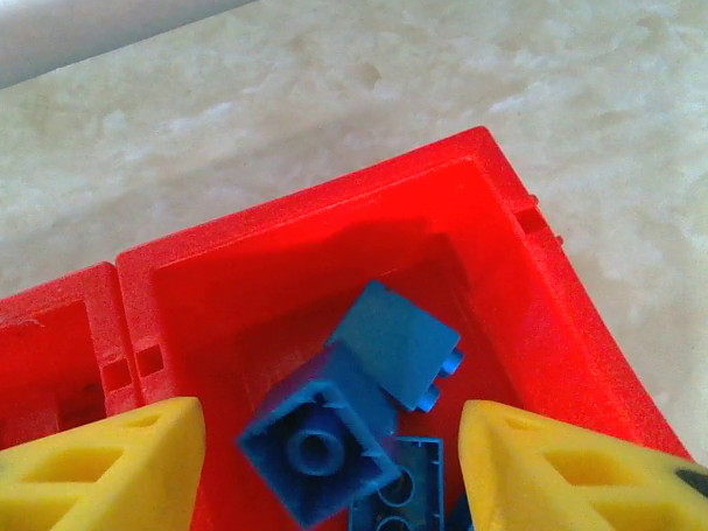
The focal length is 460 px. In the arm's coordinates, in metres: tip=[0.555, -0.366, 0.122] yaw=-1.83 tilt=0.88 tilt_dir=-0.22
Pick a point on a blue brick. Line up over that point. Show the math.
Blue brick: pixel (313, 449)
Going straight down, the gripper lands at: (337, 432)
Error right in the image ≈ -0.007 m
Error up in the image ≈ -0.004 m
Image right, in the arm's axes = (cos(yaw), sin(yaw)) = (cos(-1.83), sin(-1.83)) = (-0.256, -0.967)
Image up, in the arm's axes = (-sin(yaw), cos(yaw)) = (0.967, -0.256)
Move = error right × image right + error up × image up = -0.007 × (-0.256, -0.967) + (-0.004) × (0.967, -0.256) = (-0.002, 0.008) m
Target = tip + move = (0.555, -0.366) + (-0.002, 0.008) = (0.553, -0.358) m
Length of the move = √((-0.002)² + 0.008²) = 0.008 m
Lined up already (within 0.02 m)? 0.008 < 0.02, so yes
